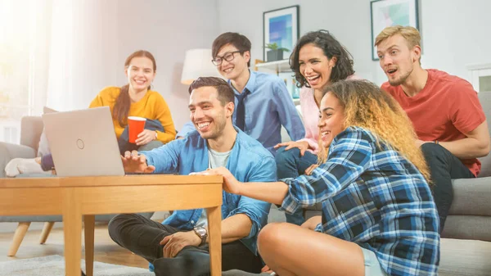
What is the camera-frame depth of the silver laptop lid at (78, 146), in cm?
124.1
